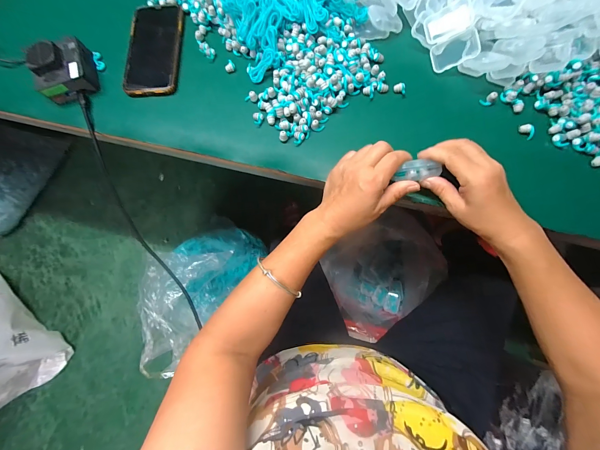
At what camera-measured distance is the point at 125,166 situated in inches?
43.30

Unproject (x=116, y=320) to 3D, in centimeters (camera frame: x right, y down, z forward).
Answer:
(-71.2, 37.0, 103.2)

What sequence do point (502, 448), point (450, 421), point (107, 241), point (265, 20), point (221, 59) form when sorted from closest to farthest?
point (450, 421) < point (265, 20) < point (221, 59) < point (502, 448) < point (107, 241)

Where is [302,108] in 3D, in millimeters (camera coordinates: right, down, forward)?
(3, -159, 362)

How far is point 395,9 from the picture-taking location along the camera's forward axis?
36.6 centimetres

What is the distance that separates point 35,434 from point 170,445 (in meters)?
1.293

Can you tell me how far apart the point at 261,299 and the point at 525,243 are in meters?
0.283

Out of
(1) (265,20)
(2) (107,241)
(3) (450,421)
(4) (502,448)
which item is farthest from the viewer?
(2) (107,241)

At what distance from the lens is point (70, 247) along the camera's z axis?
3.631 feet

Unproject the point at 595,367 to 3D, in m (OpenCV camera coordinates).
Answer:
(0.276, 0.134, 0.249)

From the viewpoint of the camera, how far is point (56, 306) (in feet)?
3.373

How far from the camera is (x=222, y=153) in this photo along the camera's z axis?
364 mm

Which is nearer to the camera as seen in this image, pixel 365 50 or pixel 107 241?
pixel 365 50

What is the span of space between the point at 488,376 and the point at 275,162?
48.8cm

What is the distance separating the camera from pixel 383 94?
1.239 feet

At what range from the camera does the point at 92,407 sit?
0.995 metres

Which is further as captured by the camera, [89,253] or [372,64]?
[89,253]

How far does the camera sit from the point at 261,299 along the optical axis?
11.40 inches

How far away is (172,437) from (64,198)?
1309 millimetres

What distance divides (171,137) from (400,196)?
1.044ft

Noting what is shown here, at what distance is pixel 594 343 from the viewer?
0.824 ft

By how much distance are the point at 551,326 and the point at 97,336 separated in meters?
1.316
